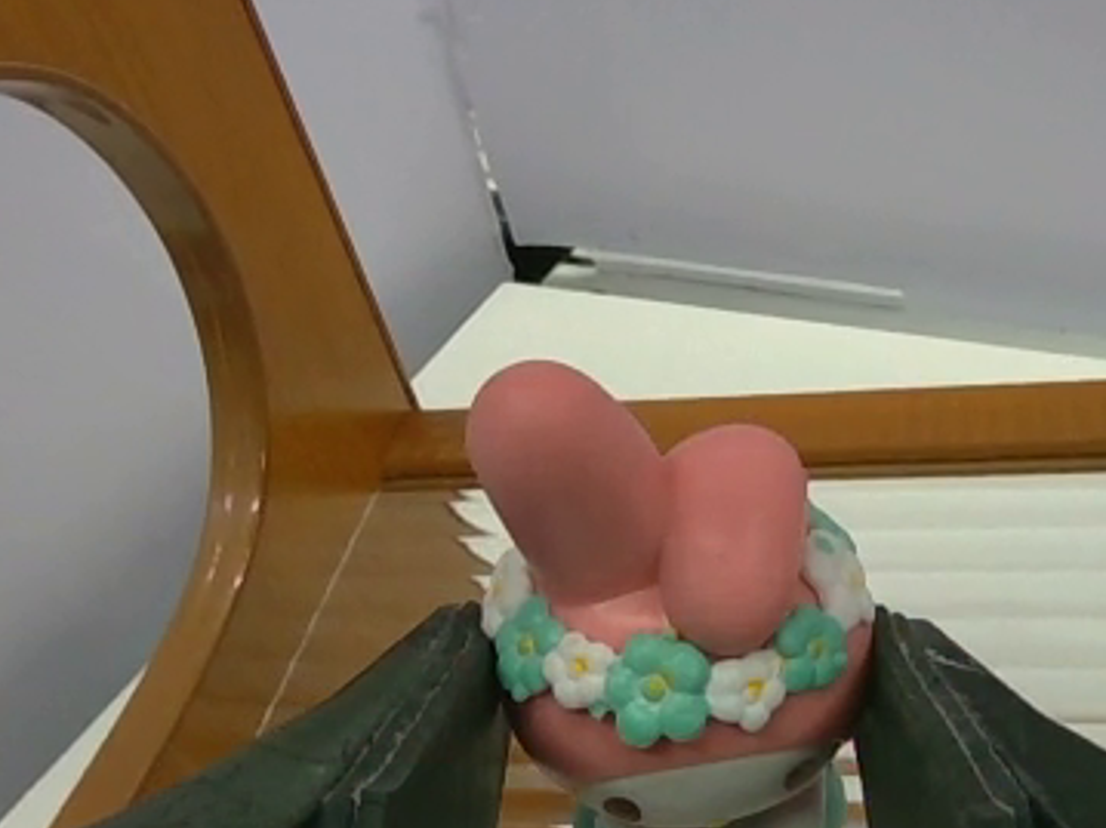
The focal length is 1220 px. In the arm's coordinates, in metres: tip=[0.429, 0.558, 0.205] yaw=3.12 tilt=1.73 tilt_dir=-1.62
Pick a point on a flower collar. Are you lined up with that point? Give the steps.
Flower collar: at (654, 687)
Spot straight below the gripper: (731, 792)
Offset right in the picture ≈ 0.003 m
Offset up in the picture ≈ -0.027 m, after correcting for the viewing angle (in raw pixels, the point is above the landing spot)
Picture right, in the arm's axes = (cos(yaw), sin(yaw)) = (cos(3.12), sin(3.12)) = (-1.000, 0.022)
Picture up, in the arm's axes = (-sin(yaw), cos(yaw)) = (-0.022, -1.000)
Move = offset right × picture right + offset up × picture up = 0.003 × (-1.000, 0.022) + (-0.027) × (-0.022, -1.000) = (-0.002, 0.027) m
New position = tip + move = (0.429, 0.558) + (-0.002, 0.027) = (0.427, 0.585) m
Distance to move = √((-0.002)² + 0.027²) = 0.027 m
Lined up (within 0.02 m)? 0.027 ≥ 0.02, so no
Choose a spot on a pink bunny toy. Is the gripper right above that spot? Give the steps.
Pink bunny toy: at (676, 614)
Spot straight below the gripper: (731, 792)
Offset right in the picture ≈ 0.005 m, after correcting for the viewing angle (in raw pixels, the point is left of the landing spot)
Offset up in the picture ≈ -0.023 m, after correcting for the viewing angle (in raw pixels, the point is above the landing spot)
Picture right, in the arm's axes = (cos(yaw), sin(yaw)) = (cos(3.12), sin(3.12)) = (-1.000, 0.022)
Picture up, in the arm's axes = (-sin(yaw), cos(yaw)) = (-0.022, -1.000)
Move = offset right × picture right + offset up × picture up = 0.005 × (-1.000, 0.022) + (-0.023) × (-0.022, -1.000) = (-0.004, 0.023) m
New position = tip + move = (0.429, 0.558) + (-0.004, 0.023) = (0.425, 0.581) m
Distance to move = √((-0.004)² + 0.023²) = 0.023 m
Lined up (within 0.02 m)? 0.023 ≥ 0.02, so no
